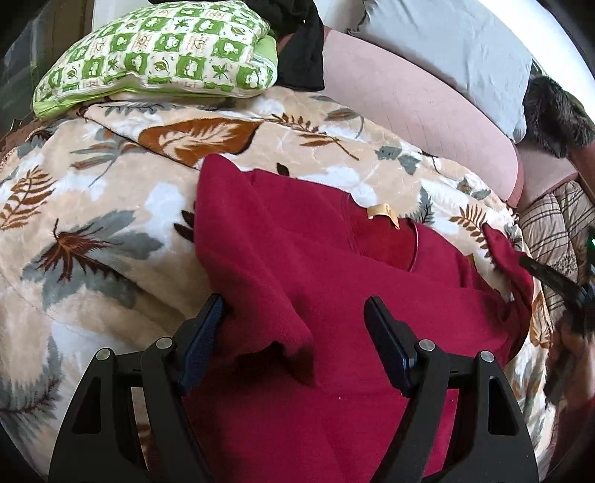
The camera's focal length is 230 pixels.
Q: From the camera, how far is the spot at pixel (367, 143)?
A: 398 millimeters
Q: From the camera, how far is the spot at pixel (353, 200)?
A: 259 millimeters
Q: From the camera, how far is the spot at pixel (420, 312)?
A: 198 millimeters
